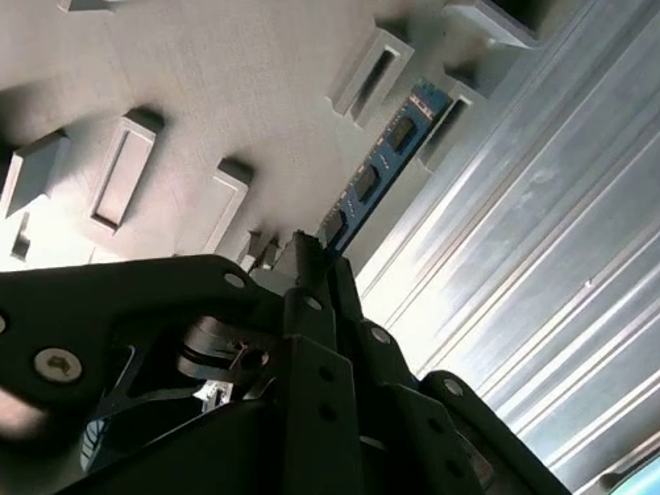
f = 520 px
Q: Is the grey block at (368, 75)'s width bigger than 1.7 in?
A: no
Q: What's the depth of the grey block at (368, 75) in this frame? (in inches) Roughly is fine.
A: roughly 8 in
